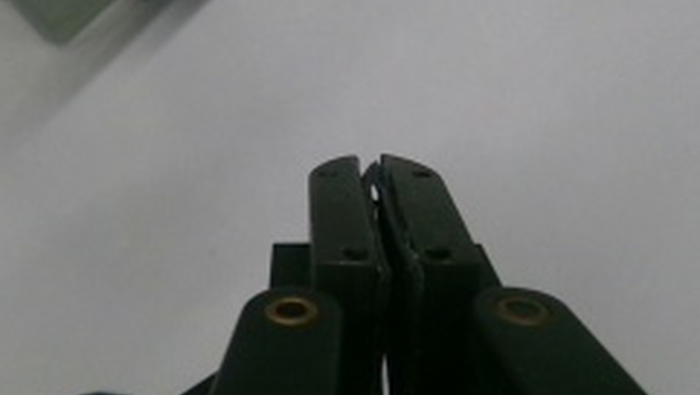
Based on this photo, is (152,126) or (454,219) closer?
(454,219)

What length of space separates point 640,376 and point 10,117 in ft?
0.531

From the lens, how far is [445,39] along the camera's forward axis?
163mm

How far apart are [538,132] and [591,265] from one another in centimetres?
3.5

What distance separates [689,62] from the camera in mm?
168

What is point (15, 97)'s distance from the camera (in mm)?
149

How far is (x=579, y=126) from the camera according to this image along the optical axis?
0.531 ft

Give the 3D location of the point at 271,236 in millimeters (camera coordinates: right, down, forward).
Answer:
(-19, 9, 149)

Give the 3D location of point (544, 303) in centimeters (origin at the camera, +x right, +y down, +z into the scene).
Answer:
(2.2, 1.2, 7.5)

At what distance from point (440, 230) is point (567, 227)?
0.274ft

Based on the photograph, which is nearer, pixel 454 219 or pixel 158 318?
pixel 454 219

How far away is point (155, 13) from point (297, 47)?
0.038 m

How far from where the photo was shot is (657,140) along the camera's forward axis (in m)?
0.163

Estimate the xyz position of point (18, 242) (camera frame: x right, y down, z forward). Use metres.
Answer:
(-0.078, 0.011, 0.143)

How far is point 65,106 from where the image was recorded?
150 mm

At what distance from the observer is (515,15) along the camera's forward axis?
0.166 meters

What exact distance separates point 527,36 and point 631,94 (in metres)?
0.030

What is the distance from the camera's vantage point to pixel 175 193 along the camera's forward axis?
14.9 cm

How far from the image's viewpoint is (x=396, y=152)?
6.15 inches

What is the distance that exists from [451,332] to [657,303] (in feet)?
0.319
